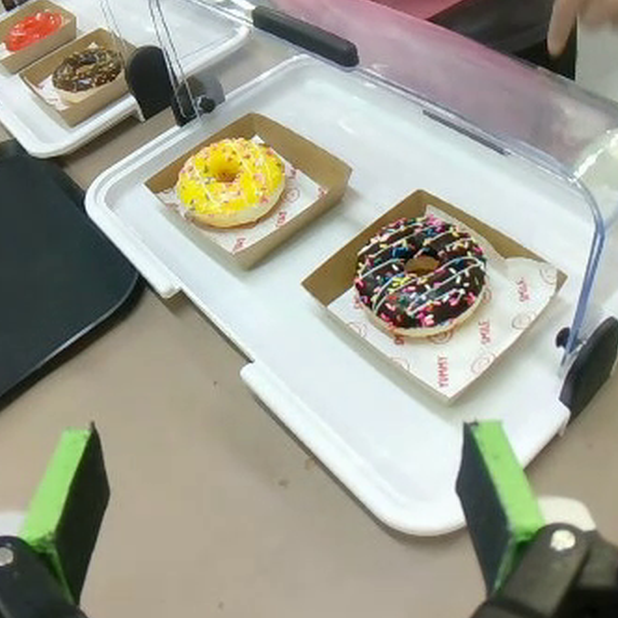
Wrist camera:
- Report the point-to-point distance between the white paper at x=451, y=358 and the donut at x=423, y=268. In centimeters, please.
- Measured in 3D, the distance from the white paper at x=451, y=358 to the donut at x=423, y=268 is 6.4 cm.
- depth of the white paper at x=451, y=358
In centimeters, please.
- Looking through the camera, the white paper at x=451, y=358 is about 43.3 cm away.
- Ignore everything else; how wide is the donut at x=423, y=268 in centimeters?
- Width-wise, the donut at x=423, y=268 comes in at 9.0 cm.
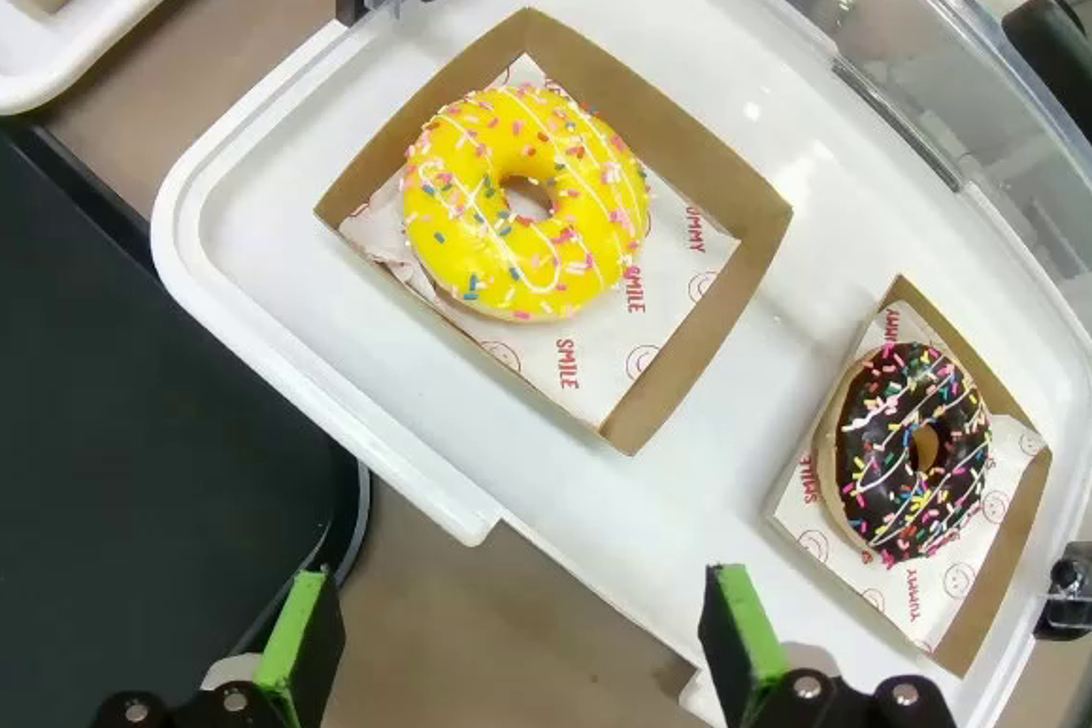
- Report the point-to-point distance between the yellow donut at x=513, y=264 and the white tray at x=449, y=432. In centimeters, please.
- Measured in 3D, the distance from the yellow donut at x=513, y=264 to the white tray at x=449, y=432 is 6.5 cm.
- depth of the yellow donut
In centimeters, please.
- Looking through the camera, the yellow donut is about 22.9 cm away.
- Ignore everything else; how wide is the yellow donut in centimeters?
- Width-wise, the yellow donut comes in at 8.7 cm.
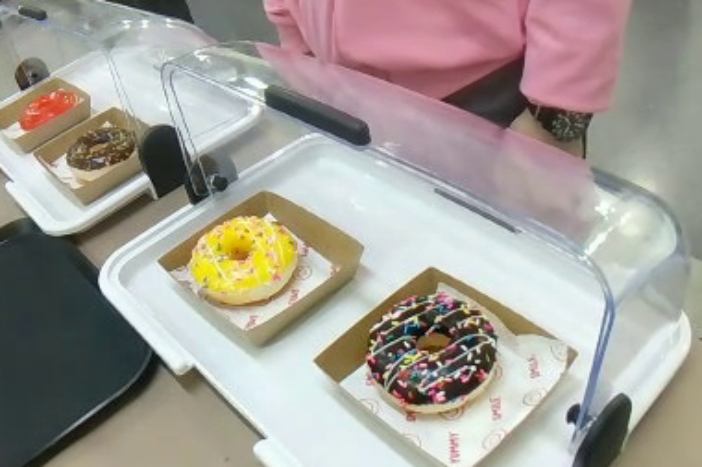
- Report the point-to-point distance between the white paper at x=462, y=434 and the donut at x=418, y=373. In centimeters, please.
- Measured in 3D, the distance from the white paper at x=462, y=434 to the donut at x=418, y=373 is 5.2 cm.
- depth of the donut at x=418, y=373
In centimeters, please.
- Looking through the camera, the donut at x=418, y=373 is about 43.9 cm away.
